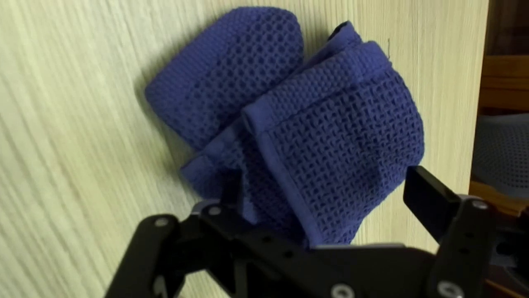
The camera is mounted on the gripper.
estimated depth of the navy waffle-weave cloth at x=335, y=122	6 inches
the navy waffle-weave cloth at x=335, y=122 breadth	3 inches
